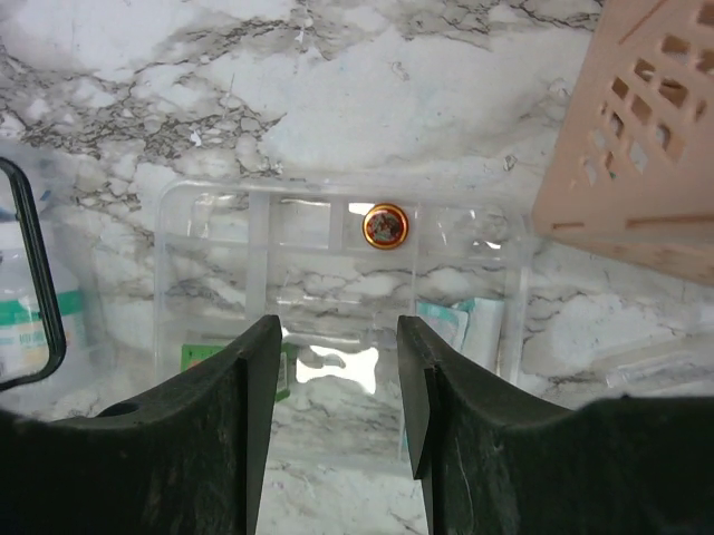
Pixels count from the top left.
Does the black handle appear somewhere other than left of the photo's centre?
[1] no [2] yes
[1] no
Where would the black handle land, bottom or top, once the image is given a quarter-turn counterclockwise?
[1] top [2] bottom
[2] bottom
